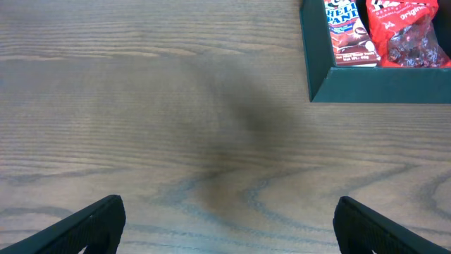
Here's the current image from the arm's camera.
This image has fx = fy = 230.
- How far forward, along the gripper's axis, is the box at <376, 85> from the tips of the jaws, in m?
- 0.196 m
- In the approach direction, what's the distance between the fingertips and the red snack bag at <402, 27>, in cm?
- 27.0 cm
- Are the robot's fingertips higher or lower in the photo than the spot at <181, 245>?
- higher
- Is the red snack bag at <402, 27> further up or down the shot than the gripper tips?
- up
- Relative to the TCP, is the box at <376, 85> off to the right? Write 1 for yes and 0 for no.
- 1
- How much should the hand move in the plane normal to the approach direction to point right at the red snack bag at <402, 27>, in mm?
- right: 240 mm, up: 58 mm
